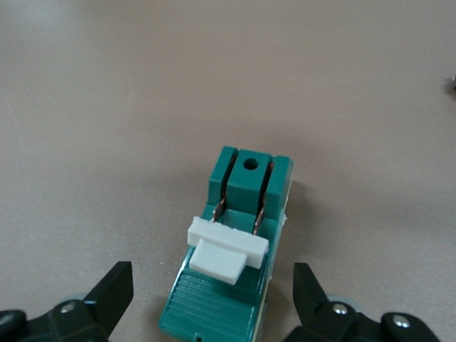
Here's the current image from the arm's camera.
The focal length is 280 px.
Query: Measure the width of the white lever near (226,250) from the image. Use m.
Result: 0.024
Query: Tell me how far it is between the switch near (246,181) and the white lever near (226,250). Use m.
Result: 0.041
Query: wondering how long the white lever near (226,250) is
Use m.
Result: 0.037
Query: camera to the switch near (246,181) distance pls
Use m.
Result: 0.152
